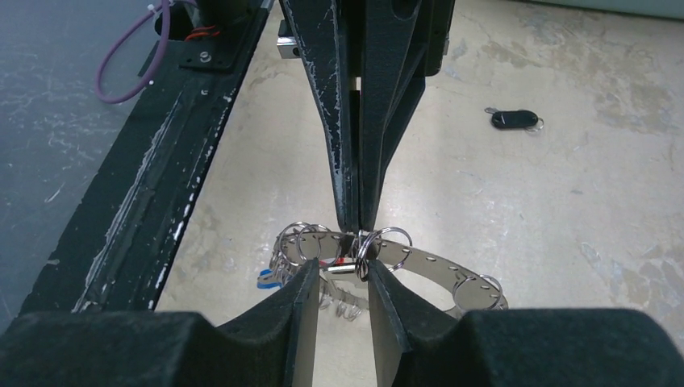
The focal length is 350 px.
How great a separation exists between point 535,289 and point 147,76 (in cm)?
43.5

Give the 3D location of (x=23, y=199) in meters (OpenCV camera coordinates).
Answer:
(-0.329, 0.002, 0.351)

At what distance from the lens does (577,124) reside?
14.65 inches

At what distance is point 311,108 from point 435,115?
0.140 m

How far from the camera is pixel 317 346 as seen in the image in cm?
28.2

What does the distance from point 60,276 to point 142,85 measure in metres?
0.209

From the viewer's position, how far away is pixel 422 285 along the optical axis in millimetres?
301

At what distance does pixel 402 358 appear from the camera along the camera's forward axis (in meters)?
0.061

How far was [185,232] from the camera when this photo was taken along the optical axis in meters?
0.335

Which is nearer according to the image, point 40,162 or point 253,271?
point 253,271

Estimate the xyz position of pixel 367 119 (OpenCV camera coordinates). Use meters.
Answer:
(0.006, -0.027, 0.119)

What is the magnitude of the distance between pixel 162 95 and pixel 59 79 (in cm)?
14.4

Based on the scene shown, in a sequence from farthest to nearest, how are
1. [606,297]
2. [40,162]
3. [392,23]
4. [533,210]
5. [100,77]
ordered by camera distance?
[100,77], [40,162], [533,210], [606,297], [392,23]

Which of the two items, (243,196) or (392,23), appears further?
(243,196)

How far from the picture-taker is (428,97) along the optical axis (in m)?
0.400

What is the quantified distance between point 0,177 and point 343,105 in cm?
44.0

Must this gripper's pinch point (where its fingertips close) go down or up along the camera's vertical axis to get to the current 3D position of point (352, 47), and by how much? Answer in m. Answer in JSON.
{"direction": "up", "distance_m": 0.077}

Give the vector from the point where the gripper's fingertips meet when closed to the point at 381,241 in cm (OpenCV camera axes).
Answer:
(1.7, -0.6, 1.4)

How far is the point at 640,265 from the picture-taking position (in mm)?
299

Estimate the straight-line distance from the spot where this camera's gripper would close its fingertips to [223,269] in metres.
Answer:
0.204

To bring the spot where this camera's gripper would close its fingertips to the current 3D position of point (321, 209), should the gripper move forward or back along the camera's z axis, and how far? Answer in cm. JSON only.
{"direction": "forward", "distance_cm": 19.2}

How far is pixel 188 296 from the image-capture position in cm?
30.6

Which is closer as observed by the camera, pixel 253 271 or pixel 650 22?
pixel 253 271

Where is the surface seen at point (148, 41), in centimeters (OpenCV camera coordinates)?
(-26.5, -20.7, 45.8)

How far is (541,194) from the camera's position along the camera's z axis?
0.335 metres

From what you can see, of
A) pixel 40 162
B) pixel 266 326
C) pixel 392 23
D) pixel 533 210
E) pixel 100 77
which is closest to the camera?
pixel 266 326

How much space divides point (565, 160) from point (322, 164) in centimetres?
24.8
